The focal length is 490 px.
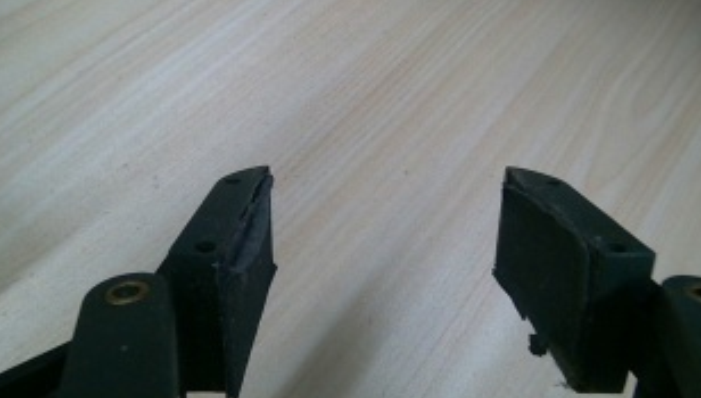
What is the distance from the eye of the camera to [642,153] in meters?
0.194

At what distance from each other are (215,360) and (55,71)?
0.129 meters

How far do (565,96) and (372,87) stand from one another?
0.081 metres

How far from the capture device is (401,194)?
164 millimetres

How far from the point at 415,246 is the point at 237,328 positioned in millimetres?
87

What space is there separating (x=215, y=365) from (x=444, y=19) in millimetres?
173

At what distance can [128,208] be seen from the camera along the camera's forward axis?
143 millimetres

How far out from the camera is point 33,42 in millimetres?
159

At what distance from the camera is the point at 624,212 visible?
18.0 centimetres

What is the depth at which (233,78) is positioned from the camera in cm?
16.9

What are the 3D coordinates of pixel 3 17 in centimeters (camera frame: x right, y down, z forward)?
(-11.7, -6.1, 16.1)

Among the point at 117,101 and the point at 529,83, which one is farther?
the point at 529,83

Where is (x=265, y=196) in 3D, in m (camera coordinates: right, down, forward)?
(-0.017, -0.001, 0.097)

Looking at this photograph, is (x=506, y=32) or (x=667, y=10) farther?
(x=667, y=10)

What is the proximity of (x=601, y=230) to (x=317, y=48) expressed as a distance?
13.2 cm

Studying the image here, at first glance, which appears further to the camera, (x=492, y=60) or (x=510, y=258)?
(x=492, y=60)

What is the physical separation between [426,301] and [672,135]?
13.3 cm

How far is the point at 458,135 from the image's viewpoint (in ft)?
0.588

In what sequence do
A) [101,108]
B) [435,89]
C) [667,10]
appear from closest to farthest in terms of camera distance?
[101,108] < [435,89] < [667,10]

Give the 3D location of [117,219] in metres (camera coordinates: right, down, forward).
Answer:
(-0.067, 0.006, 0.141)

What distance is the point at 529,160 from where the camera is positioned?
18.1cm

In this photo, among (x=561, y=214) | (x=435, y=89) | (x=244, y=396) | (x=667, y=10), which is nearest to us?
(x=561, y=214)

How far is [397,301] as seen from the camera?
0.148m
